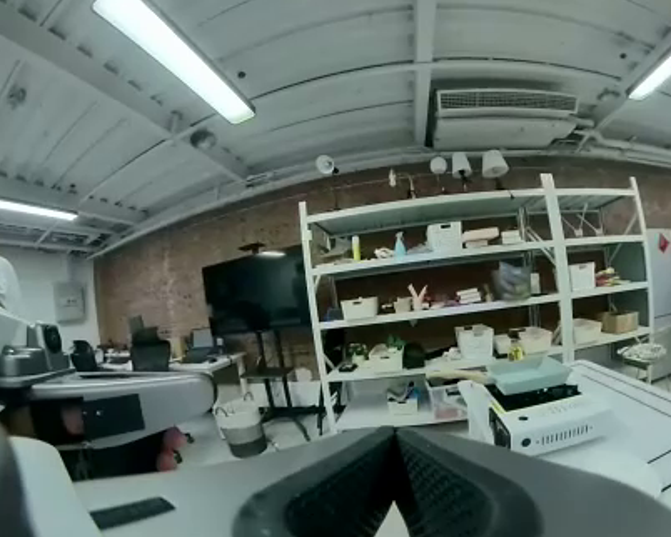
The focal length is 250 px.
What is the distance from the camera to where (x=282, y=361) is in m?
2.492

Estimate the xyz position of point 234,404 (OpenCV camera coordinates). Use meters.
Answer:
(-1.043, 1.284, 2.252)

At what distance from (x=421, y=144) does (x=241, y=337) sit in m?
2.984

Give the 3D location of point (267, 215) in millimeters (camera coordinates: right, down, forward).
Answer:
(-810, -630, 3077)

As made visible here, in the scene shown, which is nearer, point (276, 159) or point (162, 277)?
point (276, 159)

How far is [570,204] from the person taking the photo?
1805 mm

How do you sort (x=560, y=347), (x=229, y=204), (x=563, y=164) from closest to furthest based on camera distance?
(x=560, y=347) < (x=563, y=164) < (x=229, y=204)

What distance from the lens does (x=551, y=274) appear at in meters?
2.009

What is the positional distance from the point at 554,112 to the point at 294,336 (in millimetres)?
3443

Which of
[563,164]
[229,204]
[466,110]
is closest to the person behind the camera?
[466,110]

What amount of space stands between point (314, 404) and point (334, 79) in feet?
10.293

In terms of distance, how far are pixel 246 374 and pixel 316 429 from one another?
89.5cm

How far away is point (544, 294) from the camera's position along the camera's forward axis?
1575 millimetres

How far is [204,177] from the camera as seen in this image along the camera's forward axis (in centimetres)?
330.8

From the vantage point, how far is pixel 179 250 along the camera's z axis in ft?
11.560

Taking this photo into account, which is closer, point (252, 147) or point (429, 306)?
point (429, 306)

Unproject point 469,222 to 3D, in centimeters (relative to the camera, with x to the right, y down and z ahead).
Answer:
(132.9, -50.3, 231.7)

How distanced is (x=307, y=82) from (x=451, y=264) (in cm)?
207.4

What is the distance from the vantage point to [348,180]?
9.202 feet

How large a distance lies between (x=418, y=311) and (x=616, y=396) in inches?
57.44

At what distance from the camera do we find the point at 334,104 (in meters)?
2.242

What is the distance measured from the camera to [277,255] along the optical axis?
240.6 cm

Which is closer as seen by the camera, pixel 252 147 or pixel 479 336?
pixel 479 336
